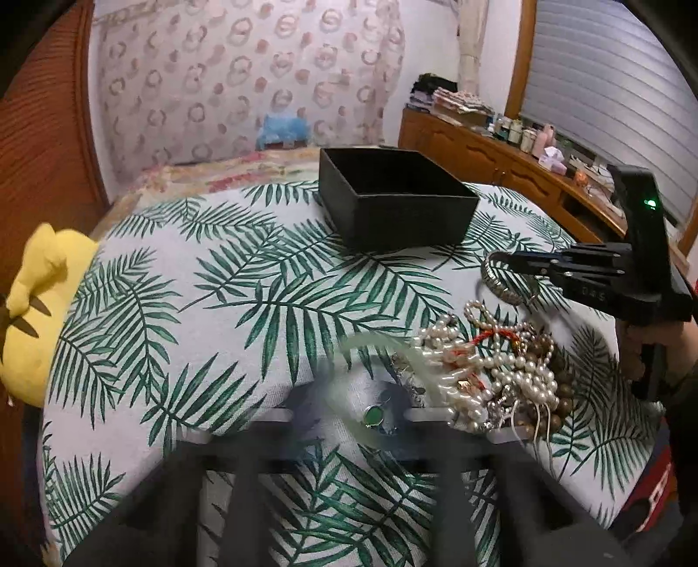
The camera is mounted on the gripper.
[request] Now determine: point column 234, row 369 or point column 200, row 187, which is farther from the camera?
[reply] Point column 200, row 187
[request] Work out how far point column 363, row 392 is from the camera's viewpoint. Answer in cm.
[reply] 14.9 cm
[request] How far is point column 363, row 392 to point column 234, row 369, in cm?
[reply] 7.9 cm
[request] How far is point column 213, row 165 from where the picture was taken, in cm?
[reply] 109.5 cm
